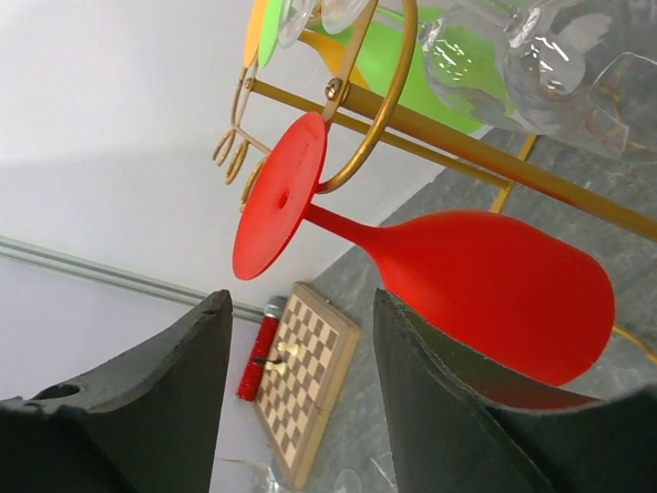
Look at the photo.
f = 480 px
Prompt: From where this photo was taken, how far away is pixel (98,386) (metres)?
Response: 0.074 metres

Prompt: By how much does the camera's distance to pixel (583,238) exceed its distance to pixel (263,55) (metres)?
Response: 0.137 metres

Prompt: Depth-wise, how much farther is pixel (185,165) than pixel (335,229) (metres)?
Response: 0.527 metres

